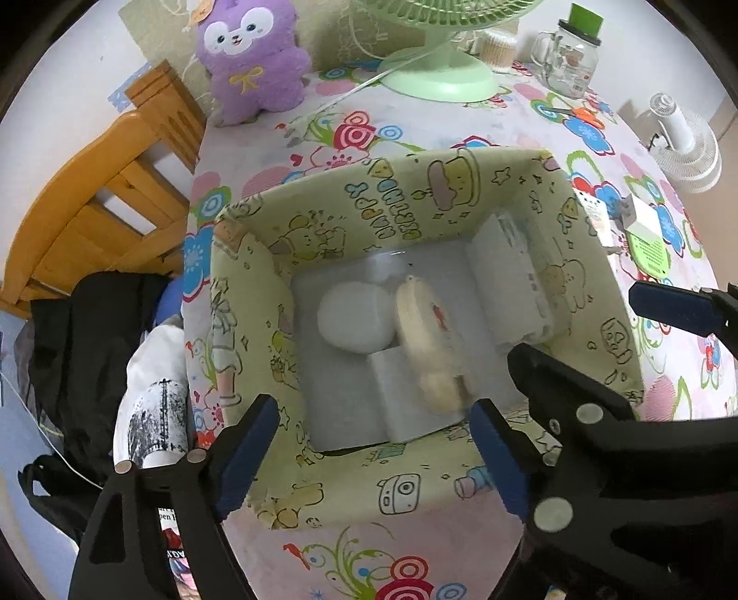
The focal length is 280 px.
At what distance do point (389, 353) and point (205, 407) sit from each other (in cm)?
16.7

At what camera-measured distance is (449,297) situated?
201mm

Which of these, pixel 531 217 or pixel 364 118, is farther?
pixel 364 118

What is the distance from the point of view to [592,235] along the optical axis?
0.361 ft

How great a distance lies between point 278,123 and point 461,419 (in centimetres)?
37.7

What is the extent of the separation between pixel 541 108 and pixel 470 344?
14.54 inches

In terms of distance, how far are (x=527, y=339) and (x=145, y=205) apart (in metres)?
0.66

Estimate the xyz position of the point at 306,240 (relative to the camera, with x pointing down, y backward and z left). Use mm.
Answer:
(-51, -168, 40)

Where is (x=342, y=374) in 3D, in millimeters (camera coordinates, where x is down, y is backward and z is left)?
(36, -195, 21)

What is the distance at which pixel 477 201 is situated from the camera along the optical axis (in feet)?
0.52

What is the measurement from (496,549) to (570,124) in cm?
50.6

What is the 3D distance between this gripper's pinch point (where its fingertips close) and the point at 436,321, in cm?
6.6

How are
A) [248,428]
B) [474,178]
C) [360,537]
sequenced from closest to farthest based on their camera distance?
1. [248,428]
2. [474,178]
3. [360,537]

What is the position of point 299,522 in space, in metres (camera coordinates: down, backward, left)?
(0.080, -0.091, 0.029)

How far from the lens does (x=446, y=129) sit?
25.4 cm

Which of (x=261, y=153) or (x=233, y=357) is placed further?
(x=261, y=153)

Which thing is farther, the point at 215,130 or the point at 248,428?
the point at 215,130

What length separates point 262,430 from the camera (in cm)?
9.3

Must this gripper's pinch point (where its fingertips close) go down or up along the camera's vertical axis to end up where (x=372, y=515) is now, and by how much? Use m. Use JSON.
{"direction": "down", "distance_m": 0.038}

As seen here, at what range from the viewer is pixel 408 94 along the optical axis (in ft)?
0.90

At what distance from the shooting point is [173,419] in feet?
1.10

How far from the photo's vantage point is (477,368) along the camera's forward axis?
188mm

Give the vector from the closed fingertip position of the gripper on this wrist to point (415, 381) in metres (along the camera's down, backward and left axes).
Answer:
(0.000, -0.029, -0.026)

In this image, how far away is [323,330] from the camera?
185 mm

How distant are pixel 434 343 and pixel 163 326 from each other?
19.26 inches

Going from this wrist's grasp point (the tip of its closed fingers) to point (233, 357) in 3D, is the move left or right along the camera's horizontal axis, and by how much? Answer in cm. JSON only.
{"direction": "left", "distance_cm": 6.2}

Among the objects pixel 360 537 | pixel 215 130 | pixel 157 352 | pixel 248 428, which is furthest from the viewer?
pixel 157 352
